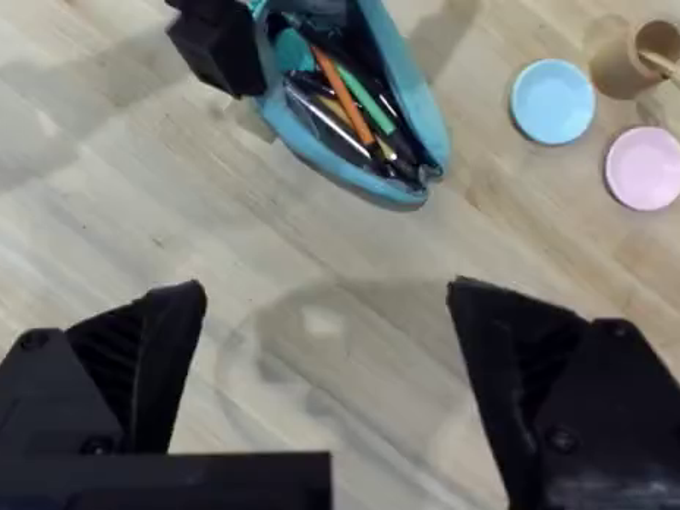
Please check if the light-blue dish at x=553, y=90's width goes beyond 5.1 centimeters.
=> yes
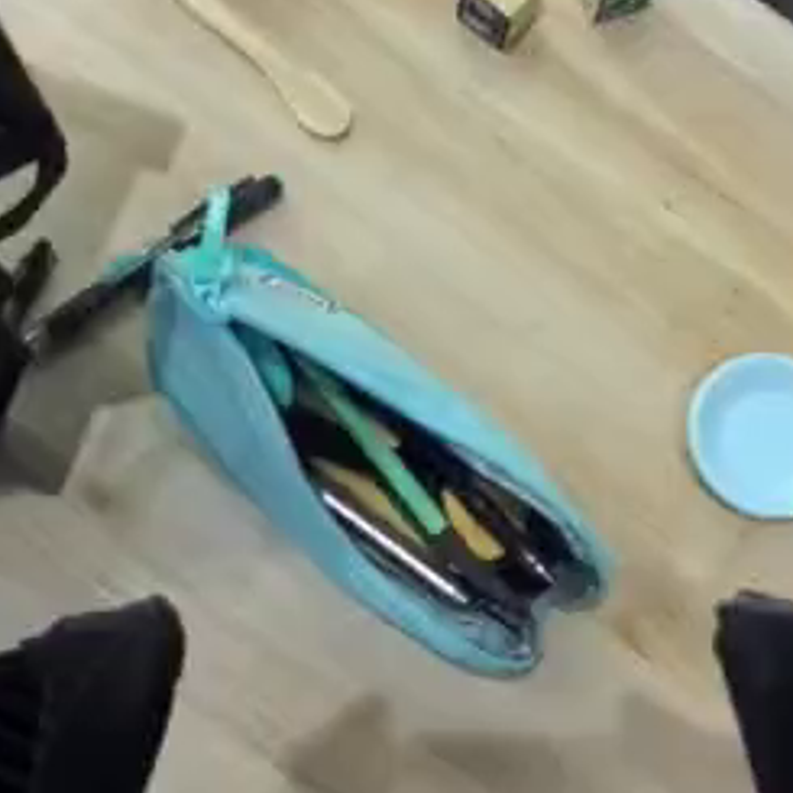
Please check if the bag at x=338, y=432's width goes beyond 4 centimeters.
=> yes
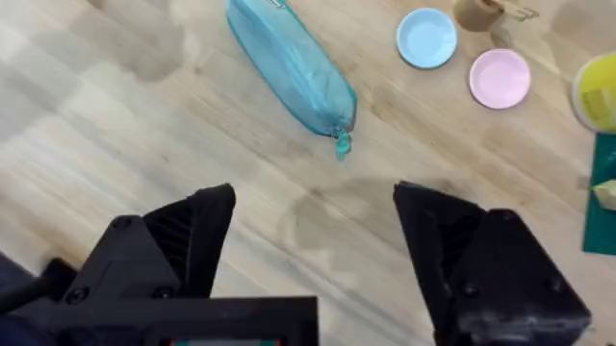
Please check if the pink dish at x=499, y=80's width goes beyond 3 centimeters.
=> yes
